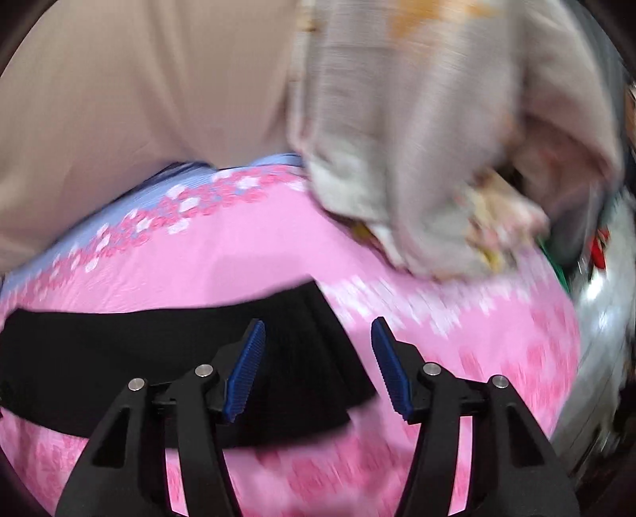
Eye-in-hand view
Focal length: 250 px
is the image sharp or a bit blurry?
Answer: a bit blurry
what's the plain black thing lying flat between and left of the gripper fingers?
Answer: a piece of black fabric
closer one? the grey crumpled garment at 417,139 / the spot at pixel 473,252
Answer: The grey crumpled garment at 417,139
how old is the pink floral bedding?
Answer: Can't tell its age from the photo.
Which is farther out, the spot at pixel 510,216 or the spot at pixel 150,241?
Answer: The spot at pixel 150,241
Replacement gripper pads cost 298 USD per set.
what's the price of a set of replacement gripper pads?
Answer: 298 USD
